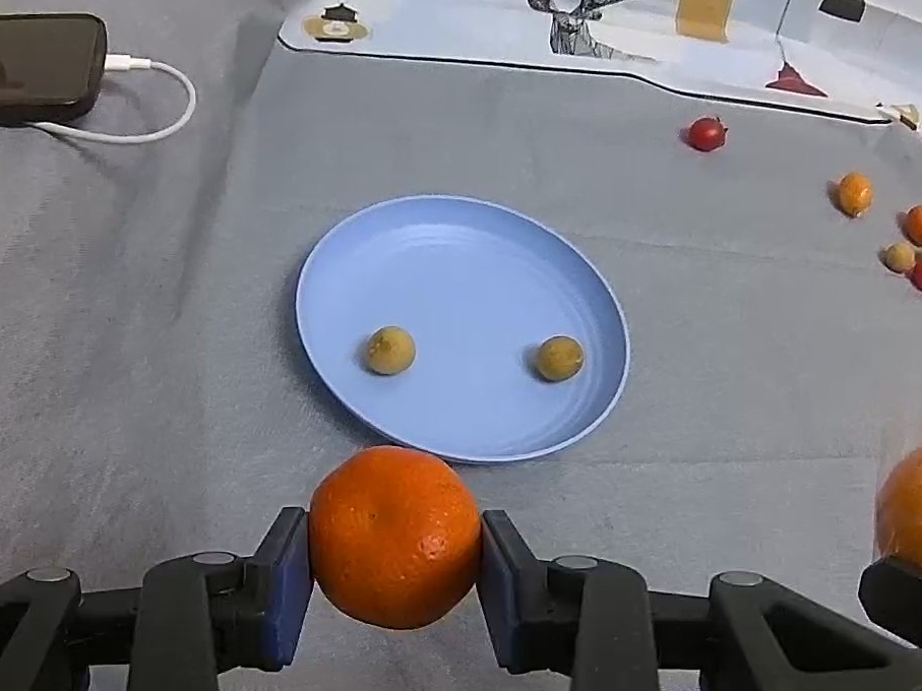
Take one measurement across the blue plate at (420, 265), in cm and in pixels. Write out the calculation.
Physical span ≈ 19.9 cm
Edge pixels: (299, 276), (626, 383)
Span in pixels = √((626 - 299)² + (383 - 276)²) = 344 px
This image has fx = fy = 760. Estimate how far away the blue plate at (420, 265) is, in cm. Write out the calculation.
Distance from the camera = focal length × physical span / span in pixels = 760 × 19.9 / 344 = 44.0 cm
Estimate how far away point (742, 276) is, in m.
0.526
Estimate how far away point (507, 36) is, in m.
0.686
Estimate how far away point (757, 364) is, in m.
0.476
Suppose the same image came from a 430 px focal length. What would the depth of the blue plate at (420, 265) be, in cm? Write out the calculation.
Distance from the camera = focal length × physical span / span in pixels = 430 × 19.9 / 344 = 24.9 cm
